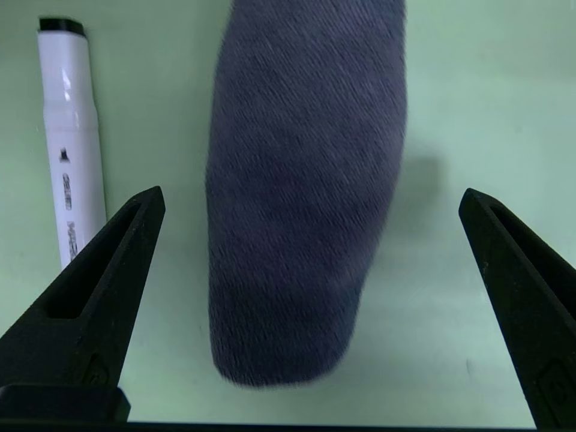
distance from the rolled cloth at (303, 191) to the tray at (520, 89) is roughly 9 cm
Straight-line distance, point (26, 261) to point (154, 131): 8 cm.
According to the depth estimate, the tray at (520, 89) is 14 cm from the camera.
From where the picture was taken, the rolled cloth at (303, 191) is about 10 cm away.
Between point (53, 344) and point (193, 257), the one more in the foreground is point (53, 344).
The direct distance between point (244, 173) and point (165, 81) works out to 6 cm.
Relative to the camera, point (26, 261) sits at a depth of 16 cm.
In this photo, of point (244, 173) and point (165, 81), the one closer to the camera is point (244, 173).
